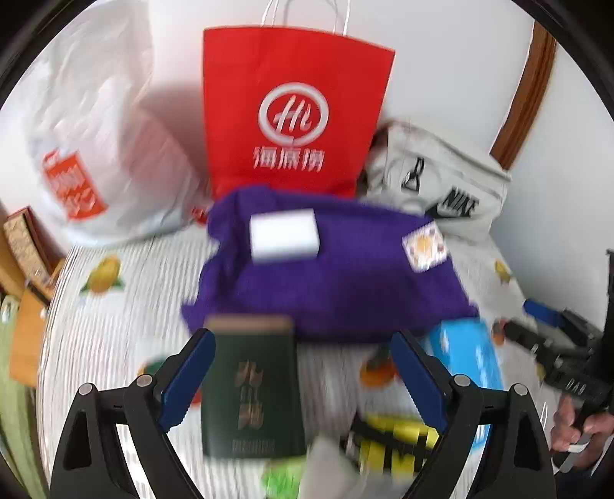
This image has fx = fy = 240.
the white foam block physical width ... 8 centimeters
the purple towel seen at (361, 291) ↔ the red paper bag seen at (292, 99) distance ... 25 centimeters
